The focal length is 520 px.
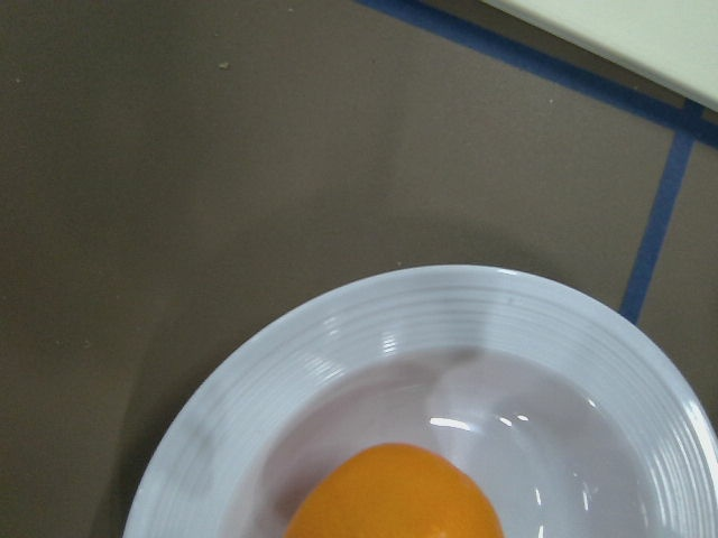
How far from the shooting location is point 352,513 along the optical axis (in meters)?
0.147

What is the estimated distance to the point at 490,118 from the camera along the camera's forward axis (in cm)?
21.3

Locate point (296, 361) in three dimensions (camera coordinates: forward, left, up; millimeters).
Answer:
(171, 20, -30)

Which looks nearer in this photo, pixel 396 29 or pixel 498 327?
pixel 498 327

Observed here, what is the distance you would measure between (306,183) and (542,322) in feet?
0.334

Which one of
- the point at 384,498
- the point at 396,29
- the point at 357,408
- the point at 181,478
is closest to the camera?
the point at 384,498

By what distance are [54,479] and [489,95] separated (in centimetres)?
22.4

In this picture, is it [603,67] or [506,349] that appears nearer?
[506,349]

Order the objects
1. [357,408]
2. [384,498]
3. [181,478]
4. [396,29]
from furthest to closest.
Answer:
[396,29] > [357,408] > [181,478] > [384,498]

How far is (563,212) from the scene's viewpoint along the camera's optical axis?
21.9 cm

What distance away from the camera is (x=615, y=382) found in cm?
19.0

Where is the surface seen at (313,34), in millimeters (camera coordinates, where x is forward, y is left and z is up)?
(202, 18, 92)

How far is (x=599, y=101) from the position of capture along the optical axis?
219 mm

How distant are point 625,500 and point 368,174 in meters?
0.164

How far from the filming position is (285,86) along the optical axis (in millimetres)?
202

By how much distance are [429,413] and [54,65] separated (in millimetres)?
190

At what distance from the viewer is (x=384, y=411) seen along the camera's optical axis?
19.2 centimetres

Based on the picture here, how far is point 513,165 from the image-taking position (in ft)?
0.706

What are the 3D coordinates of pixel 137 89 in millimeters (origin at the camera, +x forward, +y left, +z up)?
(194, 83, 68)

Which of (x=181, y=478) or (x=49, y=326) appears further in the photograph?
(x=49, y=326)

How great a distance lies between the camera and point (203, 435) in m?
0.167

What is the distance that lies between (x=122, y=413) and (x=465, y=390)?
12.9 centimetres
